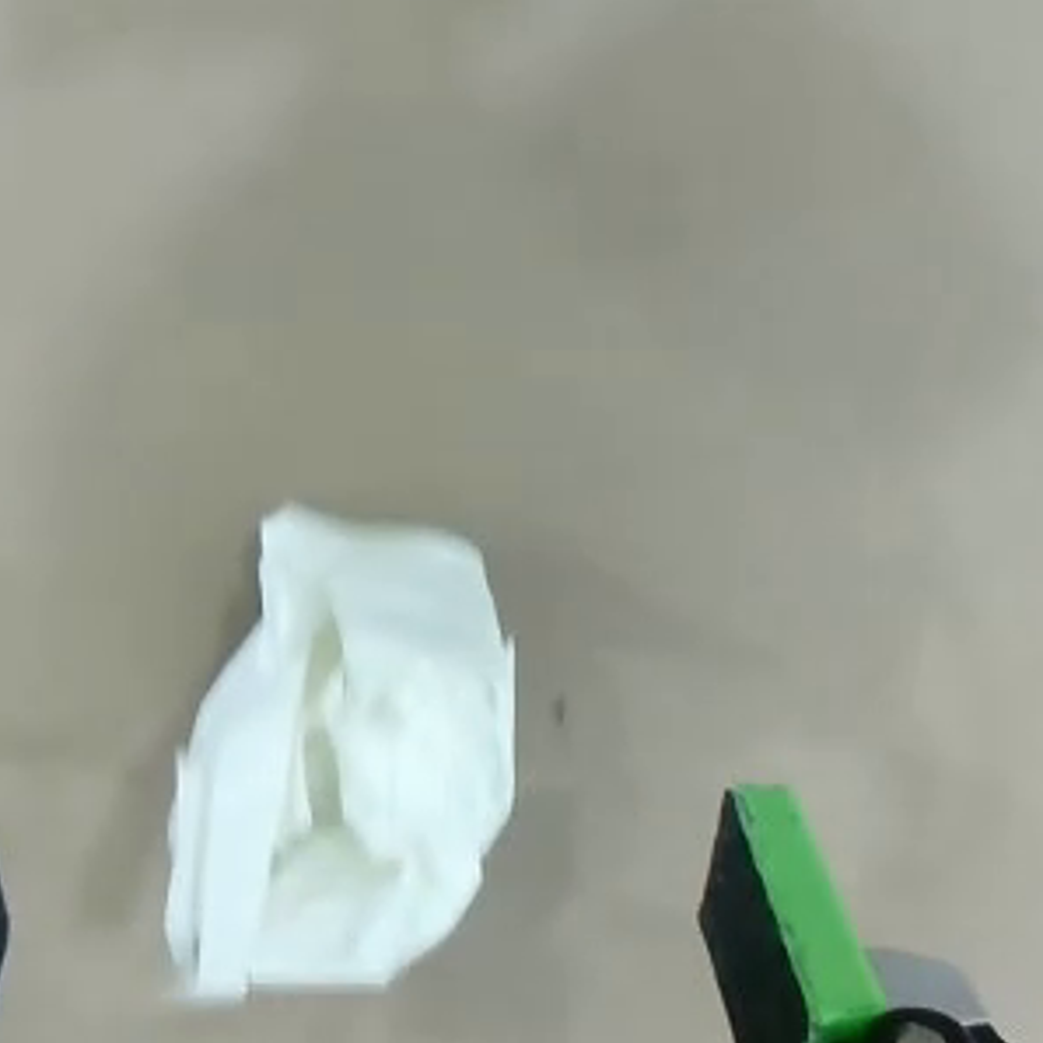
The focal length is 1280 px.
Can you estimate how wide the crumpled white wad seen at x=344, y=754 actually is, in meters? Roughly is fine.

roughly 0.04 m

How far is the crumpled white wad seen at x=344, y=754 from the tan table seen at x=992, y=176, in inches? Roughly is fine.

roughly 4 in

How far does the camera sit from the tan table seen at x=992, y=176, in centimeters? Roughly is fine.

roughly 15 cm

